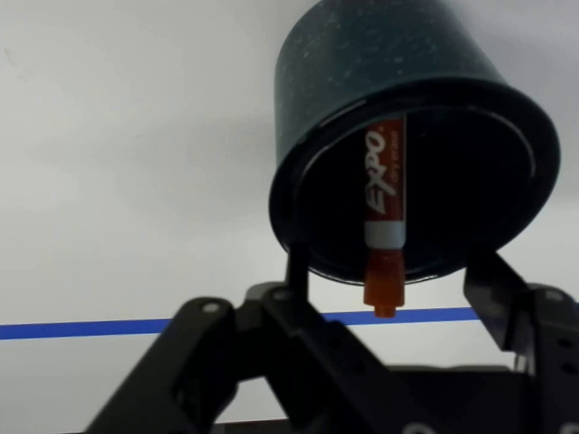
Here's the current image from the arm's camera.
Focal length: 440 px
[request] Find how much deeper the marker seen at (384, 235) is than the mug seen at (363, 54) in this image. (Unit: meters) Digits only.
[reply] 0.029
[request] Find how much deeper the spot at pixel (494, 324) is than the spot at pixel (397, 403) in this image. (Unit: meters) Digits only.
[reply] 0.065
[request] Find how much deeper the spot at pixel (482, 331) is than the spot at pixel (341, 66) in this image. (Unit: meters) Digits only.
[reply] 0.280
[request] Find how much deeper the spot at pixel (200, 100) is than the spot at pixel (336, 38) in this image. (Unit: meters) Digits only.
[reply] 0.061
